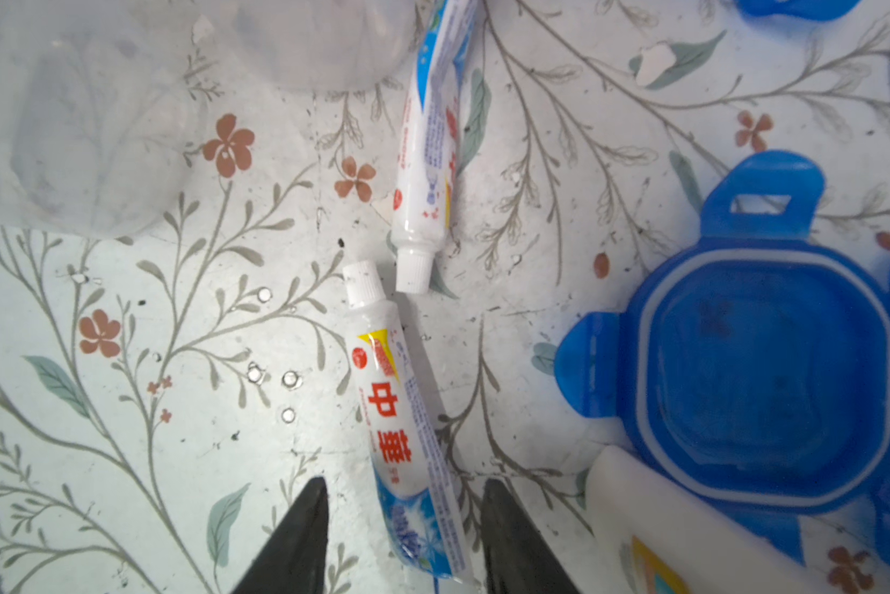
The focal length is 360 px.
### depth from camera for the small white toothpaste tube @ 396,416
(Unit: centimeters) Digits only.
10.9

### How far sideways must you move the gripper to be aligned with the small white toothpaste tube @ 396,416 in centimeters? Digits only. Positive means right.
-0.3

